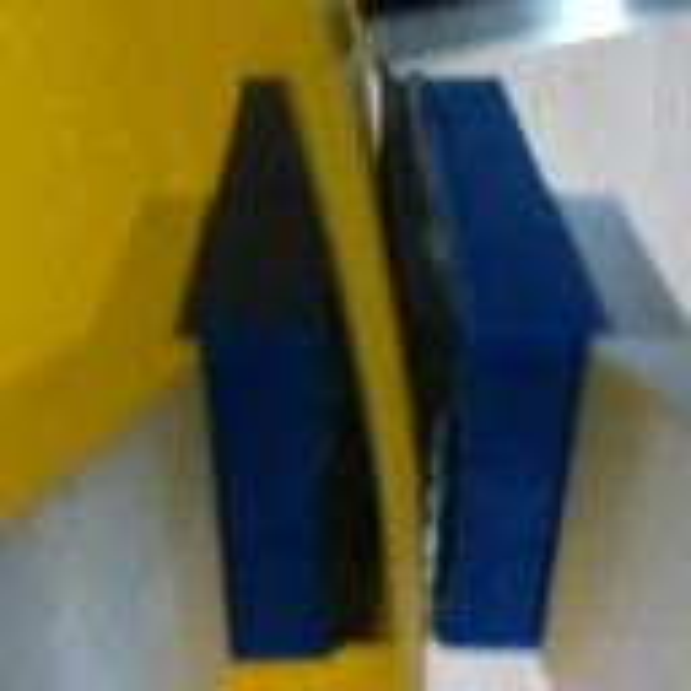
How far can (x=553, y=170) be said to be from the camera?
31.4 cm

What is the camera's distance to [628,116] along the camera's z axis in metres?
0.303

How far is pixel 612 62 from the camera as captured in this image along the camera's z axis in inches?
11.50

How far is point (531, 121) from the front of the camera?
30.6cm

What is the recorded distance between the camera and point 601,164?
31.1 centimetres

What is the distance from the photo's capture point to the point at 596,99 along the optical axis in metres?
0.301

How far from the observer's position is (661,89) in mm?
299
